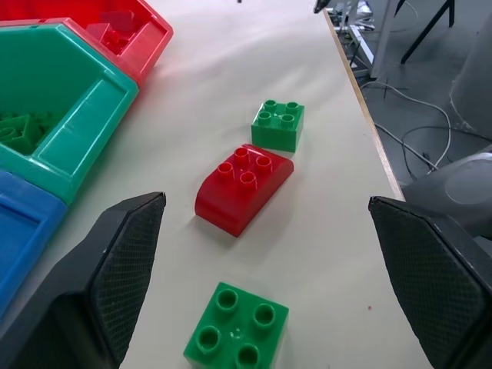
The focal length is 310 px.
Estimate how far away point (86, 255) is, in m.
0.062
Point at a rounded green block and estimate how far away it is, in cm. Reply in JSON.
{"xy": [96, 95], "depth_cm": 20.9}
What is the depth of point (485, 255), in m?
0.063
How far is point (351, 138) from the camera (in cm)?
22.3
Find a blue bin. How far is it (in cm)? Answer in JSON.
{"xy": [31, 213], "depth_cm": 14.4}
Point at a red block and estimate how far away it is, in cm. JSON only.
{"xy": [234, 192], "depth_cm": 16.8}
